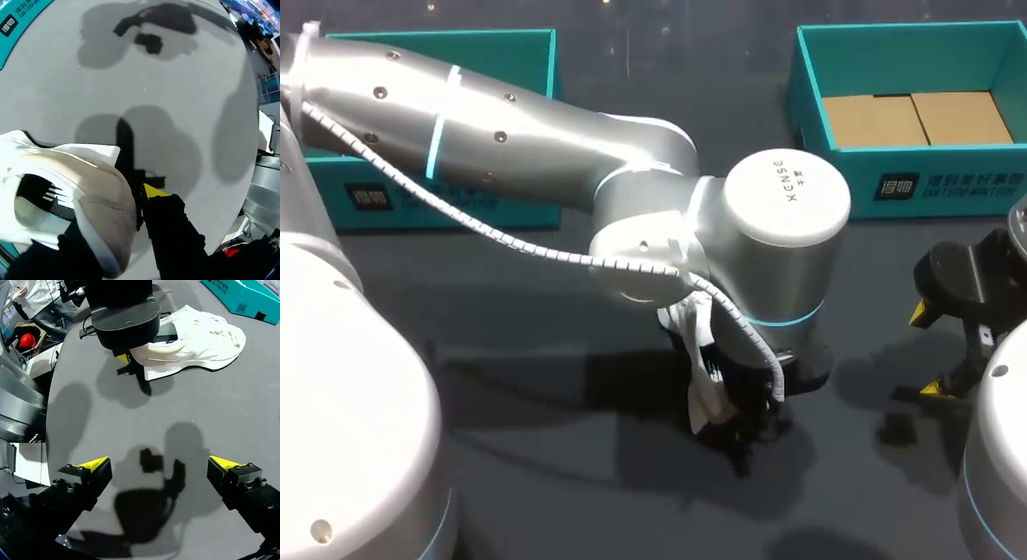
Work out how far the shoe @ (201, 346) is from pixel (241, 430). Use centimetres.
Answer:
19.4 centimeters.
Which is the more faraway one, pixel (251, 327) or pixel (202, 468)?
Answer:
Pixel (251, 327).
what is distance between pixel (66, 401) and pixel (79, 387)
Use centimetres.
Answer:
4.8 centimeters.
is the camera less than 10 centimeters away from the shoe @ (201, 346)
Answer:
No.
